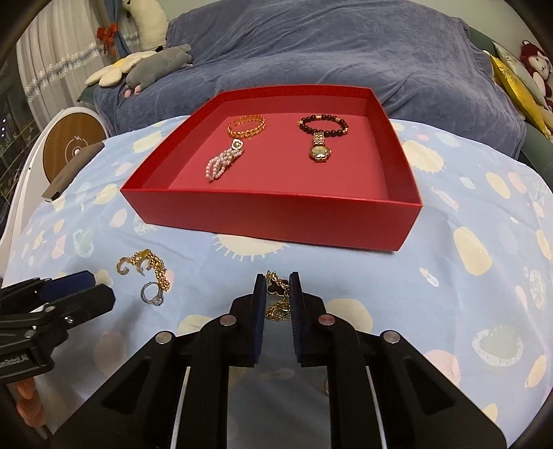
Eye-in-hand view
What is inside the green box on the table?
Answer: The box is red, not green, and it has a few pieces of jewellery in it.
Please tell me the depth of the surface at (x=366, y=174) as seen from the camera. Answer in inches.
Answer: Somewhere near 7.6 inches.
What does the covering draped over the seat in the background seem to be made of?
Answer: It seems to be made of soft fabric.
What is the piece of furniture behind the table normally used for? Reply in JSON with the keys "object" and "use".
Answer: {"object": "sofa", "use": "sitting or relaxing on"}
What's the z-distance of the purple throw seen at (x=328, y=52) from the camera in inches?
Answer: Roughly 27.8 inches from the viewpoint.
